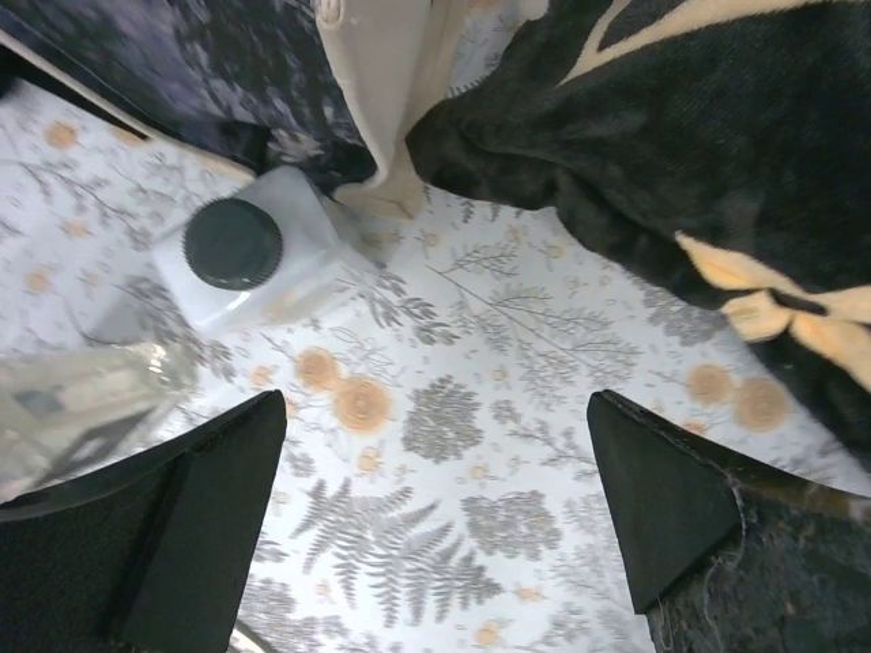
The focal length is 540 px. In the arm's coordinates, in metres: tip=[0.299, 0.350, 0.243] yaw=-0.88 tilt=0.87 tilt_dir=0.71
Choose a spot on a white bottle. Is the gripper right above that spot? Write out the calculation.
White bottle: pixel (267, 255)
Where the gripper would land: (449, 359)
Gap right in the picture: about -0.067 m
Gap up in the picture: about 0.049 m
Picture right, in the arm's axes = (cos(yaw), sin(yaw)) = (cos(-0.88), sin(-0.88)) = (0.637, -0.771)
Picture up, in the arm's axes = (-sin(yaw), cos(yaw)) = (0.771, 0.637)
Move = gap right * picture right + gap up * picture up = -0.067 * (0.637, -0.771) + 0.049 * (0.771, 0.637) = (-0.005, 0.083) m
New position = tip + move = (0.299, 0.350) + (-0.005, 0.083) = (0.294, 0.433) m
Distance to move = sqrt((-0.005)^2 + 0.083^2) = 0.083 m
Lined up (within 0.02 m)? 0.083 >= 0.02, so no
